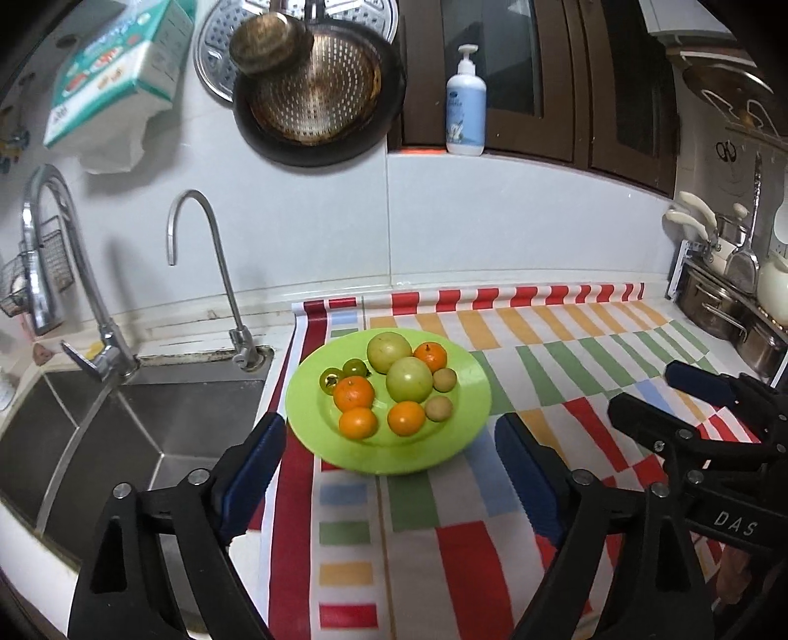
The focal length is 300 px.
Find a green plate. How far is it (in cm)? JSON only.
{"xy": [384, 454], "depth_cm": 25.8}
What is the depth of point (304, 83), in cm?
26.2
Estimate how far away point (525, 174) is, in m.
0.397
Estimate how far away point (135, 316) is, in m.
0.438
